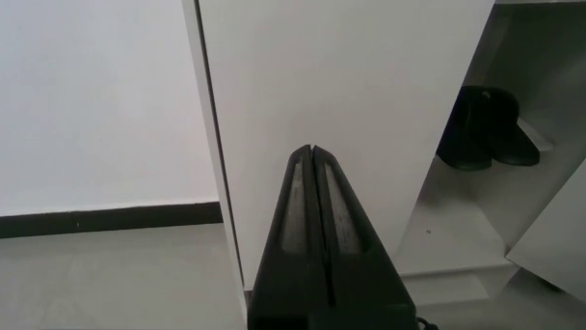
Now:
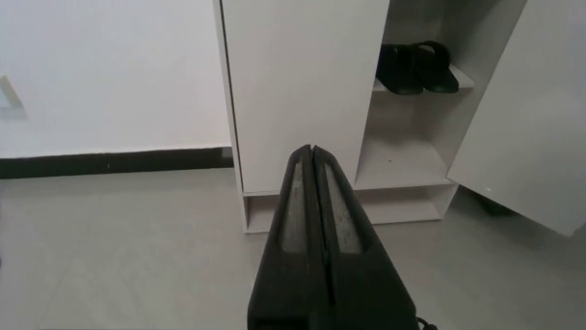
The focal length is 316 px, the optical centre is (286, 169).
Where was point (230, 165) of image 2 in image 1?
[227, 221]
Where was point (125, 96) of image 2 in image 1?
[92, 148]
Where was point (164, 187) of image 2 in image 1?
[145, 253]
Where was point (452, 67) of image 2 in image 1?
[520, 121]
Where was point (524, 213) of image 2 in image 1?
out of view
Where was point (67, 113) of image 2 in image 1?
[21, 168]
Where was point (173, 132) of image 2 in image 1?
[155, 187]
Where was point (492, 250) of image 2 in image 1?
out of view
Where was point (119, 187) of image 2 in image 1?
[90, 252]
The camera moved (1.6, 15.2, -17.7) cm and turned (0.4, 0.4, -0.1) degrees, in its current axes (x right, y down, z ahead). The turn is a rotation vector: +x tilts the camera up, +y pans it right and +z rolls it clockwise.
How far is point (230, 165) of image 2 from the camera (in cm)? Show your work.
Match in image 1: (227, 221)
Lens distortion: small
With the camera's turn undone = (227, 221) rotated by (-0.4, -0.4, 0.1) degrees = (225, 223)
Disparity in y = 223 - 165 = 58 px
Pixels from centre = 223 - 169 = 54 px
Depth = (focal length * move down - pixels from centre * move ahead) / disparity = (316 * 15.2 - 54 * (-17.7)) / 58 = (4803.2 - (-955.8)) / 58 = 5759 / 58 = 99.3 cm
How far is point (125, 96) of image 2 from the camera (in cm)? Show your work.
Match in image 1: (92, 148)
Lens distortion: small
With the camera's turn undone = (92, 148) rotated by (-0.4, -0.4, 0.1) degrees = (89, 150)
Disparity in y = 150 - 96 = 54 px
Pixels from centre = 150 - 169 = -19 px
Depth = (focal length * move down - pixels from centre * move ahead) / disparity = (316 * 15.2 - (-19) * (-17.7)) / 54 = (4803.2 - 336.3) / 54 = 4466.9 / 54 = 82.7 cm
